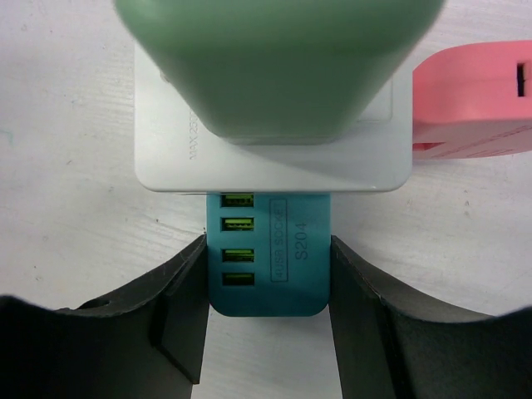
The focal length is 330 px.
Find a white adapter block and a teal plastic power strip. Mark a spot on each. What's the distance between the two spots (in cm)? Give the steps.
White adapter block: at (179, 157), depth: about 9.3 cm
Teal plastic power strip: at (268, 240), depth: about 12.7 cm
Gap across the image: about 3.7 cm
Depth gap = 12.7 - 9.3 = 3.4 cm
Straight-line distance = sqrt(gap across the image^2 + depth gap^2) = sqrt(3.7^2 + 3.4^2) = 5.0 cm
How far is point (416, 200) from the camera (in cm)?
15.3
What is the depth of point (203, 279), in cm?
12.3
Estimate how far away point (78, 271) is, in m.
0.187
